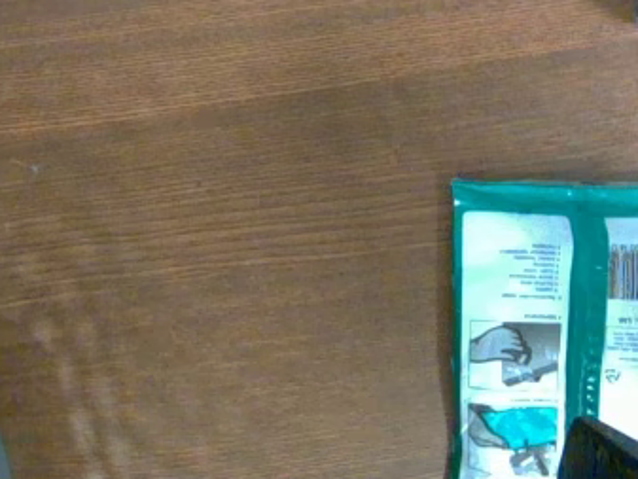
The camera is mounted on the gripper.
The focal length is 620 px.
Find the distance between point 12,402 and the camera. About 0.368 m.
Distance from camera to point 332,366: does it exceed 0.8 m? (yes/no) No.
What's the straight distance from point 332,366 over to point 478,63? About 0.204 m.
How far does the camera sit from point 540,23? About 0.384 m.
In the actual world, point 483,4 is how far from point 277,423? About 0.284 m.
